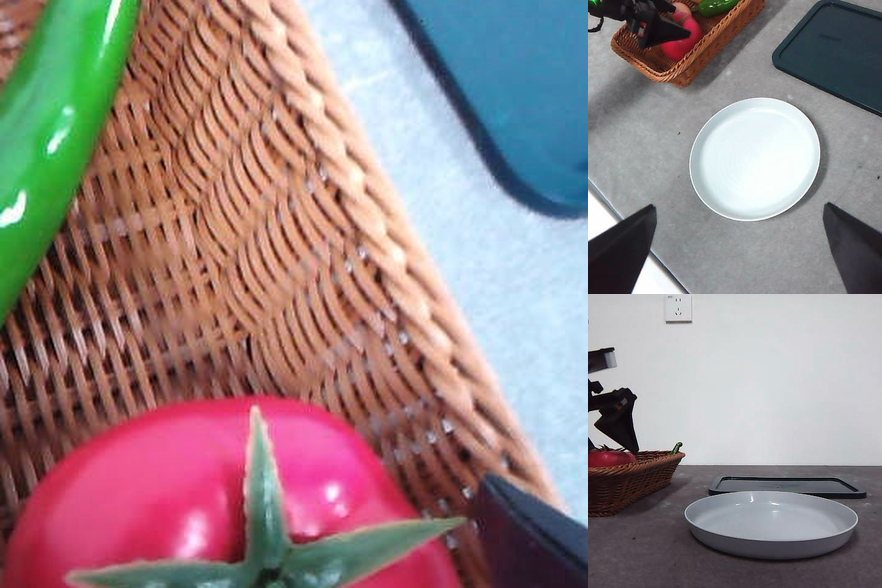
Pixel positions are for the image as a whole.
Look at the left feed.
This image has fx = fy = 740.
what depth is the spot at pixel <194, 416> at
Answer:
13.4 cm
what depth is the spot at pixel <482, 28> at
Answer:
27.0 cm
what depth is the tomato seen at <234, 562> at
Answer:
11.8 cm
what depth is the spot at pixel <477, 45> at
Answer:
26.6 cm
